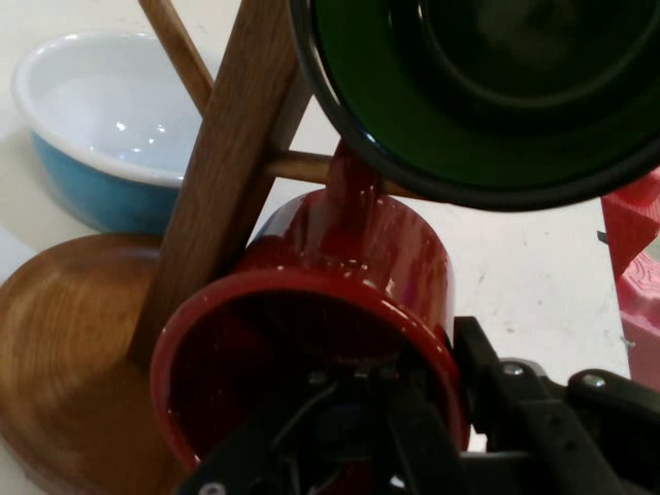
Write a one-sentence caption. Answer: A robot gripper reaches for a mug hanging on a wooden rack, with other dishes nearby.
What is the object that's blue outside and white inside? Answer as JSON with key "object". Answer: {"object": "bowl"}
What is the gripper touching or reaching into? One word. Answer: Mug
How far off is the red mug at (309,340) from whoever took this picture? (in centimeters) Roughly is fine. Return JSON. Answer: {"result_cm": 24}
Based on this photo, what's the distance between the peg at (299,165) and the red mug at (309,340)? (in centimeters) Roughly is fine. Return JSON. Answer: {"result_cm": 8}
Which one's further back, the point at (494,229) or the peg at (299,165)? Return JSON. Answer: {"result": "point at (494,229)"}
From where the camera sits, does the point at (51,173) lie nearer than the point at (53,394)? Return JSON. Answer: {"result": false}
